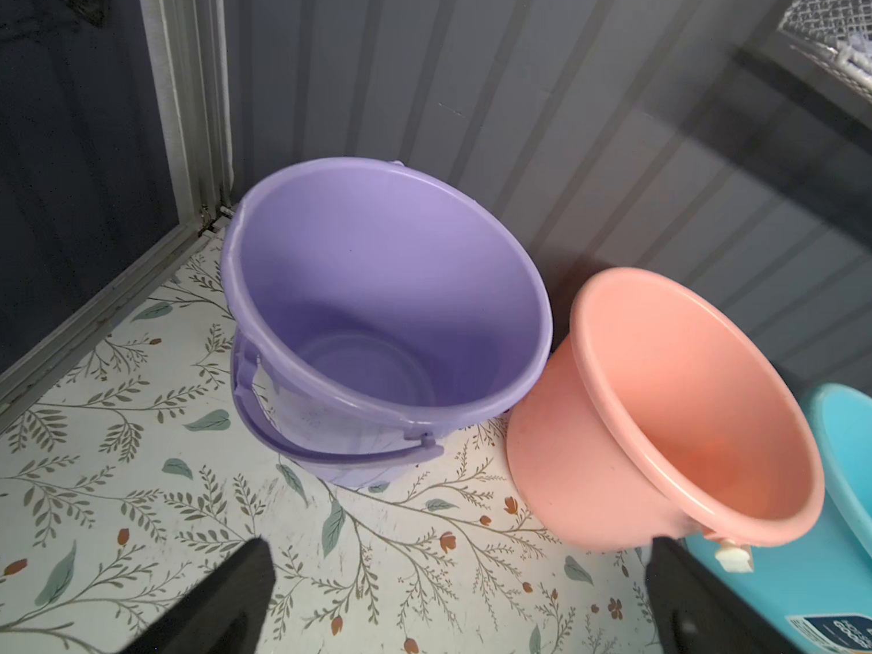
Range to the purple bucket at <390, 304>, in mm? 384
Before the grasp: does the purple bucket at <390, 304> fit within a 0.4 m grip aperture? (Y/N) Y
